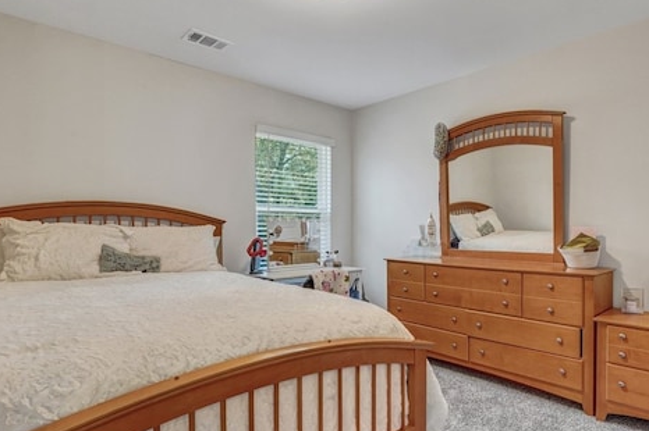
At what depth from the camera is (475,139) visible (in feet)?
10.6

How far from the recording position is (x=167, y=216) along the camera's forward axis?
10.5 feet

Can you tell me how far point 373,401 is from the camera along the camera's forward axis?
1.44 meters

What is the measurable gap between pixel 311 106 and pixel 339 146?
0.51 m

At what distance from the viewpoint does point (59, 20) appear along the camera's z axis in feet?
9.01

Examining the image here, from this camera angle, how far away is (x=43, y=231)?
97.0 inches

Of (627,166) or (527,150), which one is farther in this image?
(527,150)

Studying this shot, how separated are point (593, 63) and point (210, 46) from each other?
2678mm

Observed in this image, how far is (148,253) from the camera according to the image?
2669 mm

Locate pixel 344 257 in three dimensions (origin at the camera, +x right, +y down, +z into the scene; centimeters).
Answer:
(24, 48, 436)

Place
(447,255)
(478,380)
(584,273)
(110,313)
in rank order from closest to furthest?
(110,313)
(584,273)
(478,380)
(447,255)

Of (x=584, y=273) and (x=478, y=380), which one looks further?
(x=478, y=380)

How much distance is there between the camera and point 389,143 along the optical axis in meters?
4.00

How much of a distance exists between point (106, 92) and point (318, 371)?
2.70 metres

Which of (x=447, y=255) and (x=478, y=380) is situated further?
(x=447, y=255)

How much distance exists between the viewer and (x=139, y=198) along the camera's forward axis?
124 inches

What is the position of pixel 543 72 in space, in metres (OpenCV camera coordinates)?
(1.63, -1.05, 2.83)

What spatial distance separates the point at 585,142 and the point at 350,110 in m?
2.46

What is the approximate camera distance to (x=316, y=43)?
287 cm

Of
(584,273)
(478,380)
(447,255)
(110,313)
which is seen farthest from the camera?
(447,255)

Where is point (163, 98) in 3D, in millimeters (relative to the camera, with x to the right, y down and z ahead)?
(-1237, -911, 3265)

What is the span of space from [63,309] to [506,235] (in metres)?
2.78

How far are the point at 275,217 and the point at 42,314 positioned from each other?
251 centimetres
